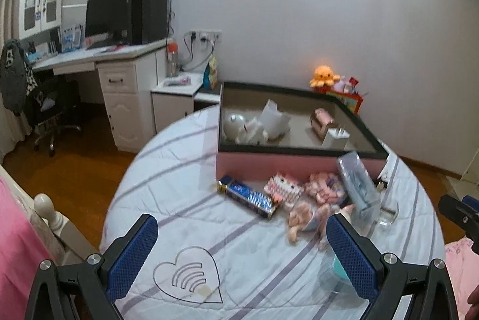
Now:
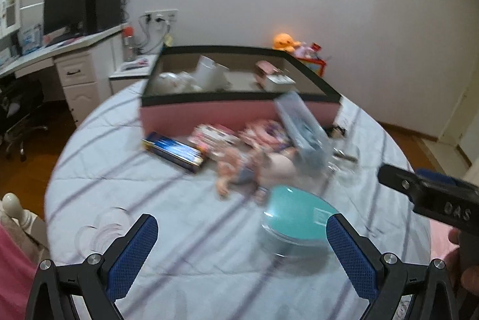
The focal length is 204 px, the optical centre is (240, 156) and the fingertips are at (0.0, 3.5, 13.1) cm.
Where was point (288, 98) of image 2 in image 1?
[349, 158]
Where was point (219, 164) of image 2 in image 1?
[290, 215]
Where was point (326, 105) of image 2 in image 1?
[375, 162]
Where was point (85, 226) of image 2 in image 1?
[163, 261]
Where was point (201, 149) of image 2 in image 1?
[275, 199]
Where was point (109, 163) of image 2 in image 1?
[182, 201]
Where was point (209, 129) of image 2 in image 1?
[282, 181]
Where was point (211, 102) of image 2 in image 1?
[284, 155]
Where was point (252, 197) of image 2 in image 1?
[316, 244]
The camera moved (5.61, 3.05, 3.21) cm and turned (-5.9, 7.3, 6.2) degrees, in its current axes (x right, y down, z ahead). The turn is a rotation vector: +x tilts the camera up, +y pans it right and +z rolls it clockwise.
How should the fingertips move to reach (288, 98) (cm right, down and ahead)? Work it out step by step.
Same point in image 1: (349, 158)
Lens distortion: large, but it has little effect on this depth
Corrected for the turn = (349, 158) rotated by (5.9, -7.3, -6.2) degrees = (317, 128)
Disparity in y = 128 - 98 = 30 px
Pixels from centre = 128 - 156 = -28 px
Depth = (focal length · move down - pixels from centre · move ahead) / disparity = (204 · 3.05 - (-28) · 3.21) / 30 = (622.2 - (-89.88)) / 30 = 712.08 / 30 = 23.7 cm
Right of the camera ≈ 5.8 cm
Down from the camera ≈ -7.1 cm
Offset = (right, down, depth) - fingertips = (5.8, -7.1, 23.7) - (0.0, 3.5, 13.1) = (5.8, -10.6, 10.6) cm
Between the fingers? no
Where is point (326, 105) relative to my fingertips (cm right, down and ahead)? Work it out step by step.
Same point in image 1: (375, 162)
Lens distortion: too large to triangulate
Estimated depth ≈ 26.9 cm
Right of the camera ≈ 12.4 cm
Down from the camera ≈ -7.3 cm
Offset = (right, down, depth) - fingertips = (12.4, -7.3, 26.9) - (0.0, 3.5, 13.1) = (12.4, -10.8, 13.8) cm
Between the fingers? no
